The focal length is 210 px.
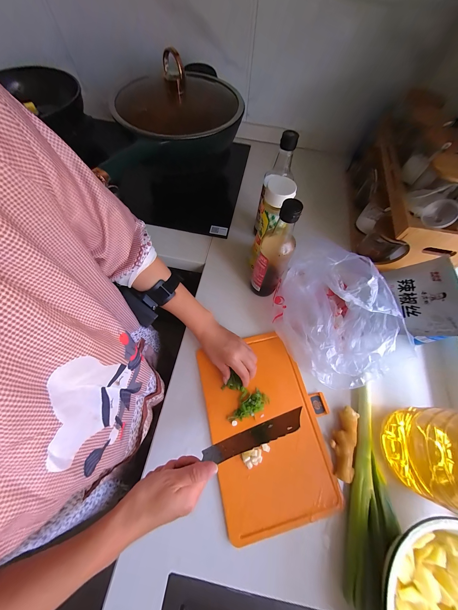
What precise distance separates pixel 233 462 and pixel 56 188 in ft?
1.506

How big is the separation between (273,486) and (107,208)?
0.494m

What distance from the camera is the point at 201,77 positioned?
0.539m

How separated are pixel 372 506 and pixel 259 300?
0.425m

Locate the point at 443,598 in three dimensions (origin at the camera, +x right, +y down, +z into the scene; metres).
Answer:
(0.309, 0.423, 0.305)

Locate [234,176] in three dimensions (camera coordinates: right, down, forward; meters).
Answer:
(0.018, -0.429, 0.706)

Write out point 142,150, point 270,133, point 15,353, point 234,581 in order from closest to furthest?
point 15,353 → point 234,581 → point 142,150 → point 270,133

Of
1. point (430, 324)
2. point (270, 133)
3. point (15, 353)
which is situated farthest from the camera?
point (270, 133)

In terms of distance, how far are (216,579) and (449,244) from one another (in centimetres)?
74.4

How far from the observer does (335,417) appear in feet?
1.397

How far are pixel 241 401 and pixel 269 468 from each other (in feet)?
0.388

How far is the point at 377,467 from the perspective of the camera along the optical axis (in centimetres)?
39.3

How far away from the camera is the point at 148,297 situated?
36.7cm

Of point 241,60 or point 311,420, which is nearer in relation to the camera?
point 311,420

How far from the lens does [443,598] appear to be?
305mm

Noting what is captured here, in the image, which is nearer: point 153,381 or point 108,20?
point 153,381

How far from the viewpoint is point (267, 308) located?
1.662 ft

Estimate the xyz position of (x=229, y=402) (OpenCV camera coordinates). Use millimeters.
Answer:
(1, 195, 423)

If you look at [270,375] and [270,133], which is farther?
[270,133]

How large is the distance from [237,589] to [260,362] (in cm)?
34.6

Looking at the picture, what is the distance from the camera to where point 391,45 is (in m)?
0.502

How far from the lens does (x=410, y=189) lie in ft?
1.600

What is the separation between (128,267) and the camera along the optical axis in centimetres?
30.3
